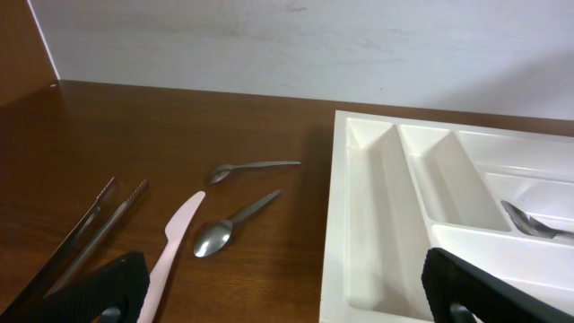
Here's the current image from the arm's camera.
(1) Does the tray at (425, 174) lie on the left-hand or right-hand side of the gripper?
Solution: right
(2) Along the approach direction, how far is the tray past the fingertips?
Solution: about 29.5 cm
